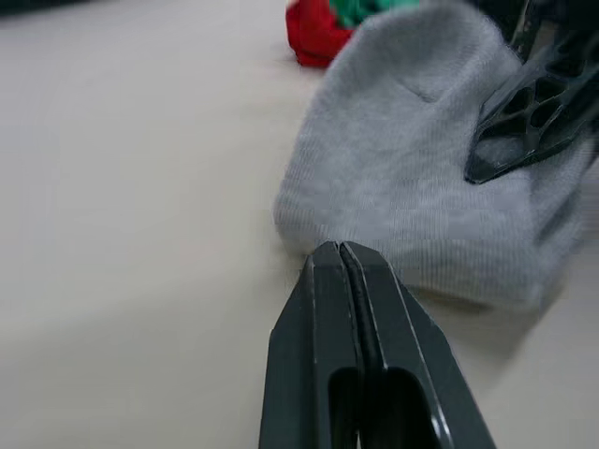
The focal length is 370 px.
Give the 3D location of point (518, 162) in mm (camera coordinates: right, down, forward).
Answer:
(72, -20, 119)

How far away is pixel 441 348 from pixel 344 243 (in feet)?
0.107

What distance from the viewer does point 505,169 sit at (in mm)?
119

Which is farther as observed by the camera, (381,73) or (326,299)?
(381,73)

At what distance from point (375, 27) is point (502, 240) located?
9.2 cm

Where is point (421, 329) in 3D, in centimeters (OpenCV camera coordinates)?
(2.1, 1.8, 6.4)

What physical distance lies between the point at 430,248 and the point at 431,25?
0.096 meters

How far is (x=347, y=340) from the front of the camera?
0.060 m

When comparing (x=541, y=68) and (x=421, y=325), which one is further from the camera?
(x=541, y=68)

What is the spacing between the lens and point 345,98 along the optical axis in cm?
13.7

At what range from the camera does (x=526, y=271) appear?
97mm

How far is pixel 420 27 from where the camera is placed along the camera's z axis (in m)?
0.144

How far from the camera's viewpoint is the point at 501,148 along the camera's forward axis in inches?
4.89

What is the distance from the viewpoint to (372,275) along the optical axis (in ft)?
0.239

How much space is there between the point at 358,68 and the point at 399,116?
0.024 metres

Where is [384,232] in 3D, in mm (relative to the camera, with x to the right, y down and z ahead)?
(25, 3, 111)

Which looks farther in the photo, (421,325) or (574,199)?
(574,199)

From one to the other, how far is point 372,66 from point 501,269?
0.089 meters

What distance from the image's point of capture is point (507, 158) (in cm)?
12.1

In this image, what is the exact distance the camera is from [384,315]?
0.065 m

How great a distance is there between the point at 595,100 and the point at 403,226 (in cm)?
7.4
